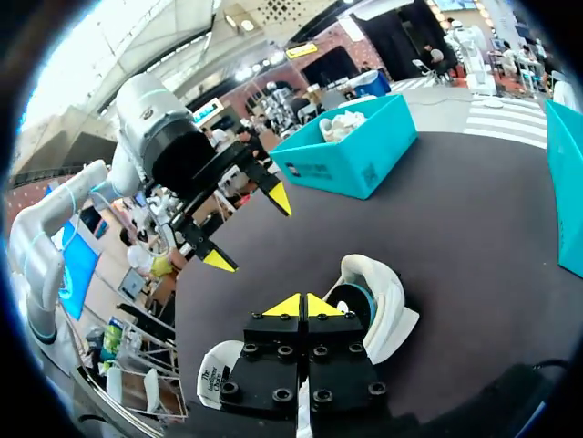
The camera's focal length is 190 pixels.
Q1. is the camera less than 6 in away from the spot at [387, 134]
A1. No

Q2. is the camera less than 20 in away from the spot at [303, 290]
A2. Yes

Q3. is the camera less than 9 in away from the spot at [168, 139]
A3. Yes

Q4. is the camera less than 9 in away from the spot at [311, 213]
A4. No

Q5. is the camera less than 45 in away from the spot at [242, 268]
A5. Yes

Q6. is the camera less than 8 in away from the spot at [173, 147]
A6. Yes

